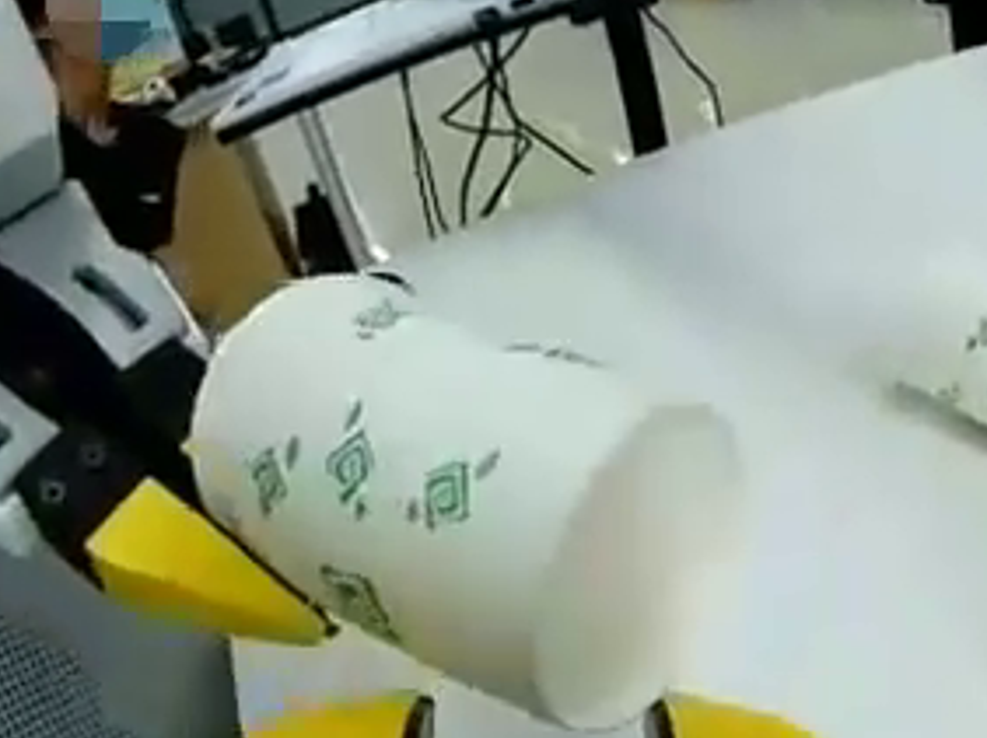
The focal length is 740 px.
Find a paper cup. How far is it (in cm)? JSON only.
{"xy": [509, 512], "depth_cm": 9.2}
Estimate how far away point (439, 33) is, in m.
0.452
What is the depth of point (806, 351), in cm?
33.7
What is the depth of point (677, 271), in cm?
42.3
